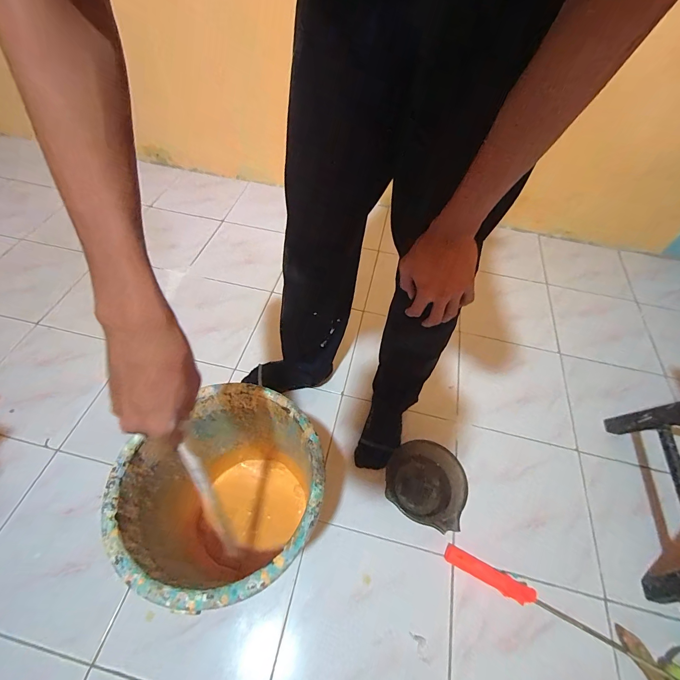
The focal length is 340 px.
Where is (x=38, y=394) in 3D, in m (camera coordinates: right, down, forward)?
(-0.767, 0.137, 0.860)

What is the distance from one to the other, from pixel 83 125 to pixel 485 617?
91.0 centimetres

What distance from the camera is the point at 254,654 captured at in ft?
1.959

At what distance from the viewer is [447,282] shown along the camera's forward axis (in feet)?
1.487

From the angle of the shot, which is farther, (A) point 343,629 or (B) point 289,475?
(B) point 289,475

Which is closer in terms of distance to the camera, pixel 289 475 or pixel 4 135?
pixel 289 475

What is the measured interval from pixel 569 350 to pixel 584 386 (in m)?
0.137

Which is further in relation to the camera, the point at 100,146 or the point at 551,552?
the point at 551,552

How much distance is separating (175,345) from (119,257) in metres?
0.077

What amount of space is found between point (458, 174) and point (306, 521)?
0.512 metres

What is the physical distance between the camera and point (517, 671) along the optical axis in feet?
1.975

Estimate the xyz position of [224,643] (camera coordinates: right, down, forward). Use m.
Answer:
(-0.209, 0.546, 0.608)

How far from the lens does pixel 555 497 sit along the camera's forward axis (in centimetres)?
79.6

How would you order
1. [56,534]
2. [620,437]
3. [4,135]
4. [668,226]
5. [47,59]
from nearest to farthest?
[47,59] → [56,534] → [620,437] → [668,226] → [4,135]

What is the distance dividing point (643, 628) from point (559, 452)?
1.110 feet

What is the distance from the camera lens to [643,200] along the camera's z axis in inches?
44.52

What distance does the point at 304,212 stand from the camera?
0.517m

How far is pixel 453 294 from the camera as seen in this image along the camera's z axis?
46.3 centimetres

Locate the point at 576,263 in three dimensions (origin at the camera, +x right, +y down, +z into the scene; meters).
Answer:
(0.905, -0.291, 1.290)

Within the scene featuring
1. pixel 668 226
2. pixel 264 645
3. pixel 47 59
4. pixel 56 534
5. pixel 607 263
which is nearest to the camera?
pixel 47 59

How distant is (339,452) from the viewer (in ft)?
2.647

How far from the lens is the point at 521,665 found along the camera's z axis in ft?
1.993

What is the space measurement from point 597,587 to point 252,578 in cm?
71.7
